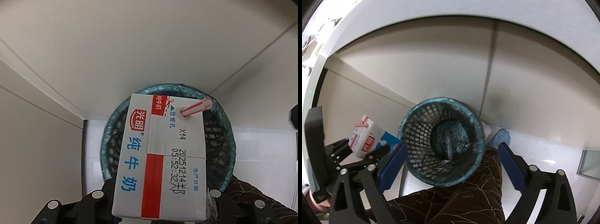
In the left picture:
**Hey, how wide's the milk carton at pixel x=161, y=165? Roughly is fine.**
about 39 mm

